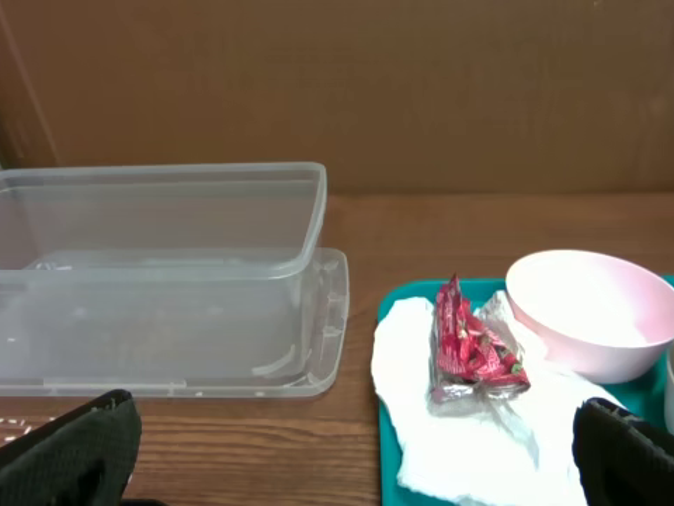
* **gripper tip distance to the red snack wrapper @ <478, 367>:** 220 mm
* **sideways offset of the white napkin @ <475, 463> from fingertips:** 64 mm right
* **viewer distance to the white napkin @ <475, 463>:** 251 mm
